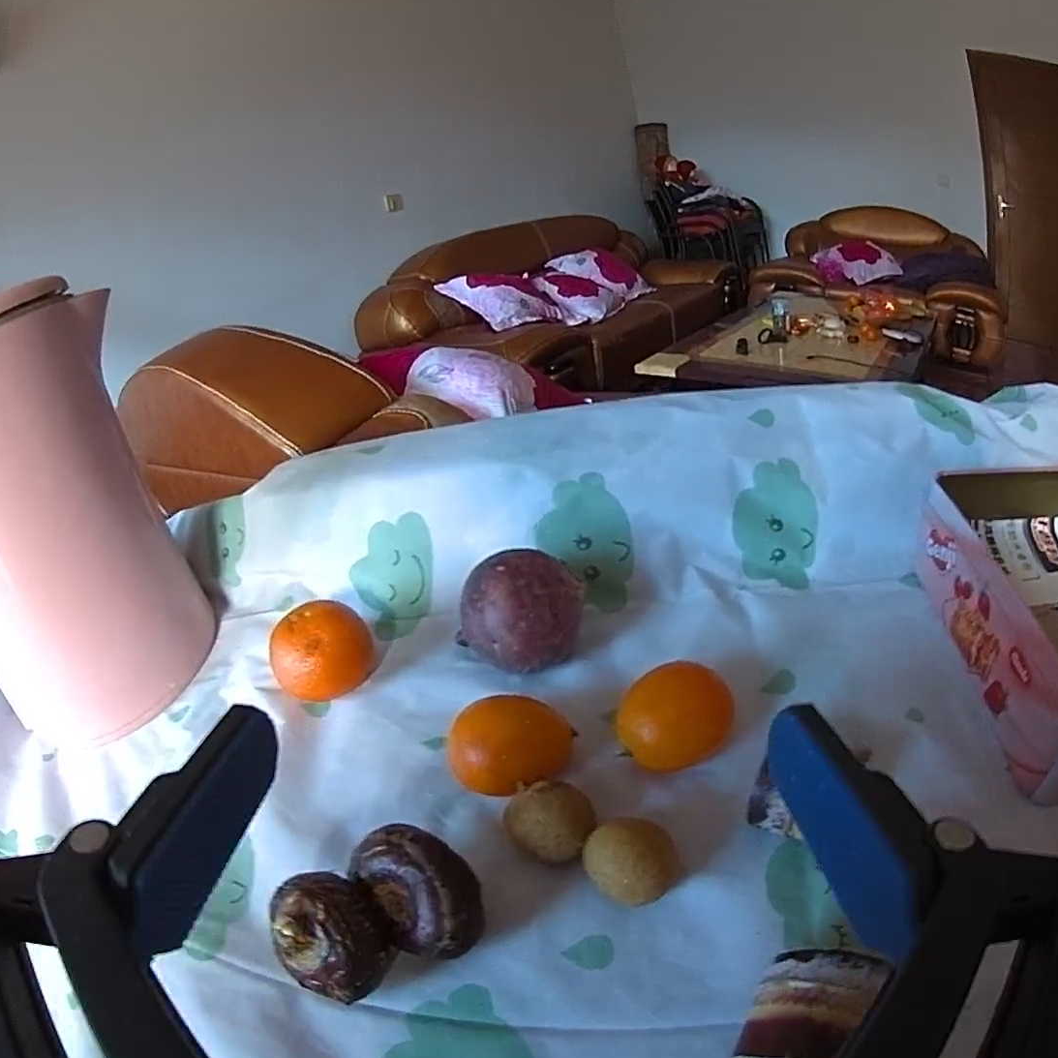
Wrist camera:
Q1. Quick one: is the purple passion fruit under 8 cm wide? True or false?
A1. True.

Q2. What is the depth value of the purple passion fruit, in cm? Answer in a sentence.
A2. The camera sees the purple passion fruit at a depth of 21.6 cm.

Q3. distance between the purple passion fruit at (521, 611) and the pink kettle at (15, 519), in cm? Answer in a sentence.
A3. Measured point to point, the purple passion fruit and the pink kettle are 22.2 cm apart.

